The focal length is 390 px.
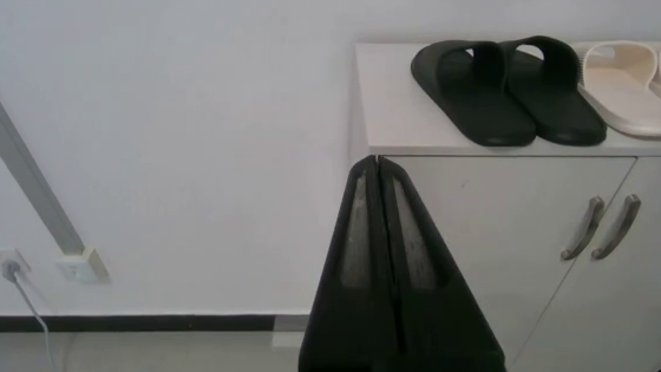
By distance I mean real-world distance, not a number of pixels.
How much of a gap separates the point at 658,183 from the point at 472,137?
203 millimetres

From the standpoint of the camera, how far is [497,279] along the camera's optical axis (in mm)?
437

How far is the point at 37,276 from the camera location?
827 millimetres

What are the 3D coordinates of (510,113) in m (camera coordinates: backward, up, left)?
(-0.336, 0.064, -0.160)

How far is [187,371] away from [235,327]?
0.449 feet

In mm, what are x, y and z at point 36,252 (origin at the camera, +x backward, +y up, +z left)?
(-779, -132, 588)

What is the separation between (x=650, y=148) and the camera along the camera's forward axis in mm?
328

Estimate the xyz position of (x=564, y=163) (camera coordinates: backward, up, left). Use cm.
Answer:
(-33.2, 2.0, -20.8)

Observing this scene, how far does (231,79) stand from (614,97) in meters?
0.48

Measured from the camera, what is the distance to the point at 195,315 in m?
0.91

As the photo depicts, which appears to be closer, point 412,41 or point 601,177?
point 601,177

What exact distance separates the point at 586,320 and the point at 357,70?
0.45 m

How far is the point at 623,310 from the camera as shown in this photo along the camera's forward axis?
1.608 ft

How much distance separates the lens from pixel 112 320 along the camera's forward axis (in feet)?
2.99

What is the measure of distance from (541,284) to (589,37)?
37.0cm

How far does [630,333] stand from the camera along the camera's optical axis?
531mm

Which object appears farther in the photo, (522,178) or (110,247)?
(110,247)

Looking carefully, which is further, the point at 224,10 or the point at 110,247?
the point at 110,247

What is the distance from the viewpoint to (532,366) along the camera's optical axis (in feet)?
1.95

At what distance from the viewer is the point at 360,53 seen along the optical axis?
0.48 meters

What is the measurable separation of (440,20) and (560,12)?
0.17 meters

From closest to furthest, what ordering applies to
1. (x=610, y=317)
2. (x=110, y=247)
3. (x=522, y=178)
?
(x=522, y=178), (x=610, y=317), (x=110, y=247)

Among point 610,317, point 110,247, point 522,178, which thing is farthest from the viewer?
point 110,247
